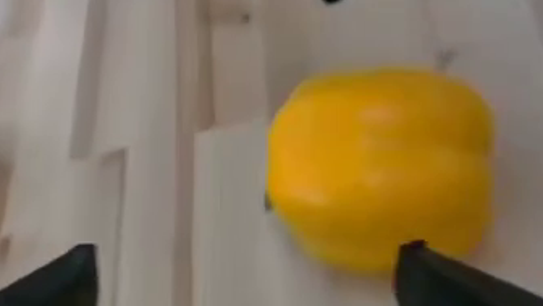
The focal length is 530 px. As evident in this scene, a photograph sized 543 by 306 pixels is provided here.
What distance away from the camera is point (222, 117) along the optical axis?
29.6 centimetres

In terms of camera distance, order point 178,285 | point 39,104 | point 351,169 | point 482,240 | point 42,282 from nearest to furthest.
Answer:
point 42,282, point 351,169, point 482,240, point 178,285, point 39,104

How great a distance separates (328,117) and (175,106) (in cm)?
14.0

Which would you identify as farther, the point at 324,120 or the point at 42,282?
the point at 324,120

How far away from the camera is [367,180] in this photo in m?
0.179

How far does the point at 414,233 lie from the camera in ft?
0.610

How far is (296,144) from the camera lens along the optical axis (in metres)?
0.194

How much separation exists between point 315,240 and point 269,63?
135 mm

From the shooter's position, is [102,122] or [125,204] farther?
[102,122]

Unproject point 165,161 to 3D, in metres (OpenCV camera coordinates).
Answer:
(-0.061, 0.005, 0.293)

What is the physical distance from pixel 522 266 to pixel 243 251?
4.63 inches

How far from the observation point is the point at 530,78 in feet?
0.836

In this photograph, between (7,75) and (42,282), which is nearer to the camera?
(42,282)

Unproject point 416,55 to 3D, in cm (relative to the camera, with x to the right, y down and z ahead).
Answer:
(7.1, -4.9, 27.8)

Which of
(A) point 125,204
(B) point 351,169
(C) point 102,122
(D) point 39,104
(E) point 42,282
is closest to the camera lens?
(E) point 42,282

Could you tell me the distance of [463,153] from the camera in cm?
18.4

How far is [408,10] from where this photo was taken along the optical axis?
0.962ft

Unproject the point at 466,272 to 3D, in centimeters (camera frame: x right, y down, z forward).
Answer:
(3.3, 2.1, 9.4)

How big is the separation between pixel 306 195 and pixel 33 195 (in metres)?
0.202

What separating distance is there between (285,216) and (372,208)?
0.112 ft

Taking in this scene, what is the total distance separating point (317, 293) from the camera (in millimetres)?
234

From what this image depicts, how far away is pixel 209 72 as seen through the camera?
315mm

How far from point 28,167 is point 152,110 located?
9.3cm
